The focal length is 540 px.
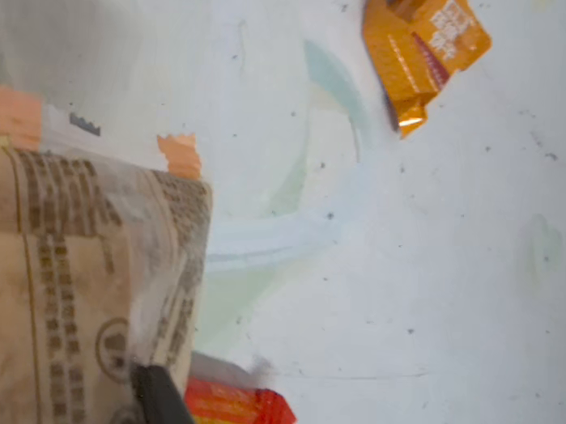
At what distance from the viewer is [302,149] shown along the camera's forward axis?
229 millimetres

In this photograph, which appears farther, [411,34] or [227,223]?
[411,34]

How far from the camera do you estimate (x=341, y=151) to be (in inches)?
9.72

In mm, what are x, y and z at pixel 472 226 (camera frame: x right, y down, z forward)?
(84, 3, 323)

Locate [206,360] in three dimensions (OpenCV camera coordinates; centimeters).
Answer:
(-2.7, 4.7, 20.1)

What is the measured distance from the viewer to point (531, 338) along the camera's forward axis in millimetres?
371

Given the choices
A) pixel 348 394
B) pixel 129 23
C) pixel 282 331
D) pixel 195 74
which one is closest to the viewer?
pixel 129 23

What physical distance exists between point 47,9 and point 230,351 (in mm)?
128

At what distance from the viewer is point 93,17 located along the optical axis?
0.505 ft

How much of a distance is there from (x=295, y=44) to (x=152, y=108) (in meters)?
0.073

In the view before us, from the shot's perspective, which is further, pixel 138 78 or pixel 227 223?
pixel 227 223

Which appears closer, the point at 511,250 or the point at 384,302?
the point at 384,302

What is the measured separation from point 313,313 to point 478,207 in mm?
123

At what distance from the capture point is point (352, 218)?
0.836 ft

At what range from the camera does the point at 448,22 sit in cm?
25.7

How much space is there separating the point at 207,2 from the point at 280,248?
0.296 feet

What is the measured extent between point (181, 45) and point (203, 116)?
0.024 meters

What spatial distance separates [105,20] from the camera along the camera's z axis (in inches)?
6.19

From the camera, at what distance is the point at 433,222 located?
29.8 cm

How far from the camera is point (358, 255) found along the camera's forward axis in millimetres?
259

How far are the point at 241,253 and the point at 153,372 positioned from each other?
125 mm

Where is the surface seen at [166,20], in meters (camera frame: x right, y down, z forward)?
(-0.036, -0.058, 0.175)

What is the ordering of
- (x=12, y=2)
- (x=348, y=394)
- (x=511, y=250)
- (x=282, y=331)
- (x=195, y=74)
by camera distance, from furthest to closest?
(x=511, y=250), (x=348, y=394), (x=282, y=331), (x=195, y=74), (x=12, y=2)
